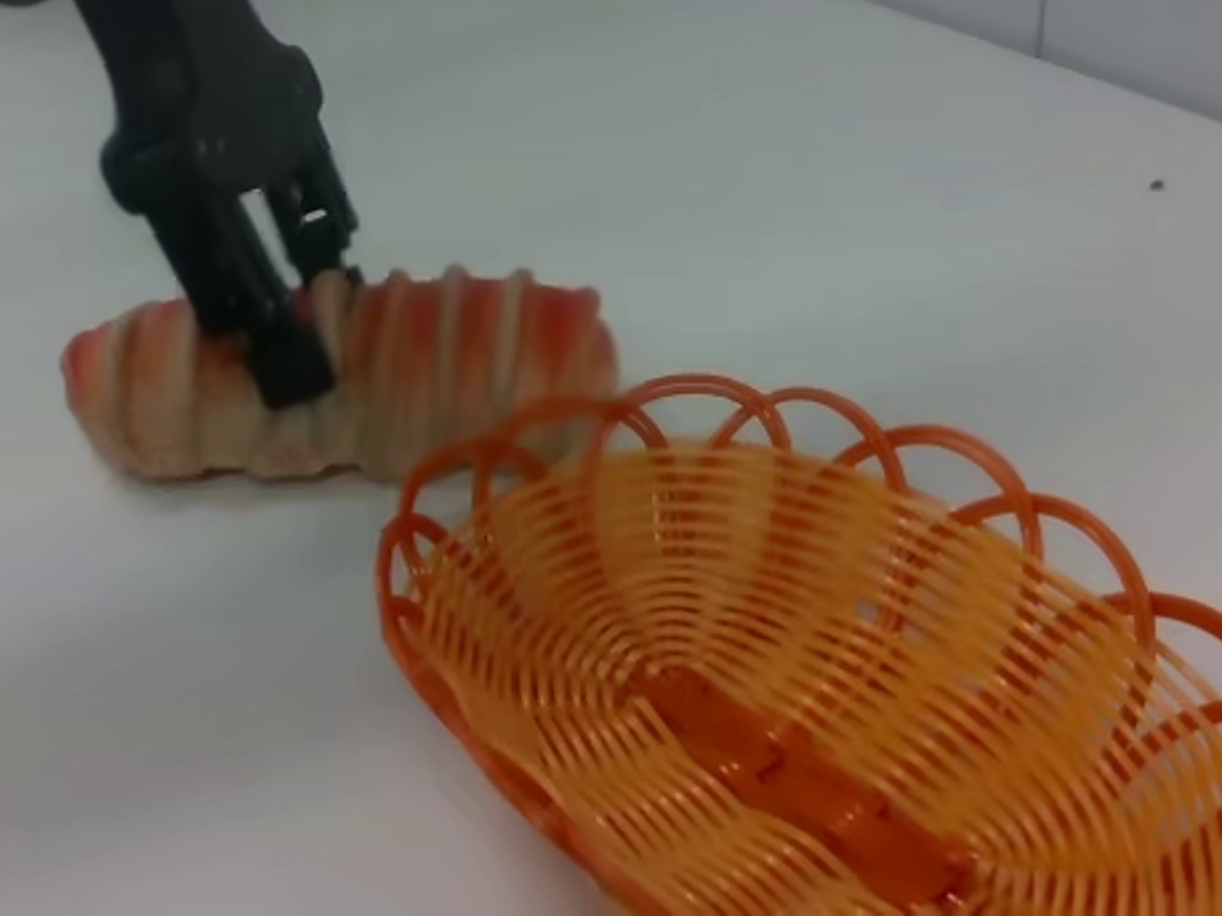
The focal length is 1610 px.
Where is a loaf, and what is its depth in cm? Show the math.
Position in the image: (445, 342)
Edge pixels: (68, 389), (616, 367)
Apparent size = √((616 − 68)² + (389 − 367)²) = 548 px
Physical size ≈ 14.3 cm
Depth = focal length × physical size ÷ apparent size = 1610 × 14.3 ÷ 548 = 42.0 cm
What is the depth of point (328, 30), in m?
0.772
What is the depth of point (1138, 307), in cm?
45.9
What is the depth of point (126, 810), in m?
0.323
